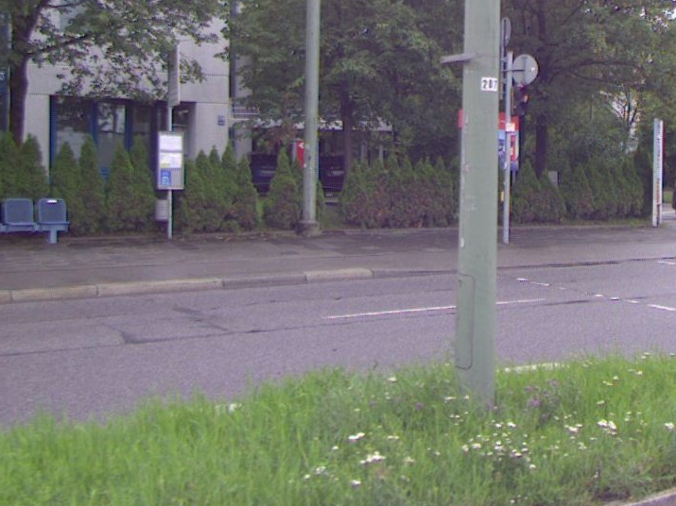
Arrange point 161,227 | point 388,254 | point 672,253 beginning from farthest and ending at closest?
point 161,227 > point 672,253 > point 388,254

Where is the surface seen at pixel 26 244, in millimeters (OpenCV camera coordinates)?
(-5218, -186, 16454)

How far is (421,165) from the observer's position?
20761 mm

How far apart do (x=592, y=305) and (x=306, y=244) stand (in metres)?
7.59

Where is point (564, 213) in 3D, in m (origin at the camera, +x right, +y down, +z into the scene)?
(5.71, -0.93, 22.94)

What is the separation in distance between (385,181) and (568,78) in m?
6.18

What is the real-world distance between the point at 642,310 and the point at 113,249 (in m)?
9.20

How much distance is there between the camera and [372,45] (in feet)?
73.7

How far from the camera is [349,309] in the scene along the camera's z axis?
10354mm

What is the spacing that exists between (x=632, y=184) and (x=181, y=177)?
40.6ft

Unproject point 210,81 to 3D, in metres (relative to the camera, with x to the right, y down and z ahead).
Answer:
(-3.67, -4.82, 27.33)

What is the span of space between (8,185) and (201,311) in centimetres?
779

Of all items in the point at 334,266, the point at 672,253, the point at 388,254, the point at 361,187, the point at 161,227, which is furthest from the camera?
the point at 361,187

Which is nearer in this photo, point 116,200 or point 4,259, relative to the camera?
point 4,259

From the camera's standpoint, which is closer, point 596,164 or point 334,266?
point 334,266

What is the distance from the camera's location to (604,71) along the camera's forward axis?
24306 mm

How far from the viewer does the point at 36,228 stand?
56.8 feet

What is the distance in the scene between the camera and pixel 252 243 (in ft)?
56.2

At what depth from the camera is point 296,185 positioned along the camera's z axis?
19463 millimetres

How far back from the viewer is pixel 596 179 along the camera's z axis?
919 inches

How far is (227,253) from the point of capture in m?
15.8

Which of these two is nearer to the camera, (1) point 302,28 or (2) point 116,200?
(2) point 116,200

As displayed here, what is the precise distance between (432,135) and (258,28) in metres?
6.94
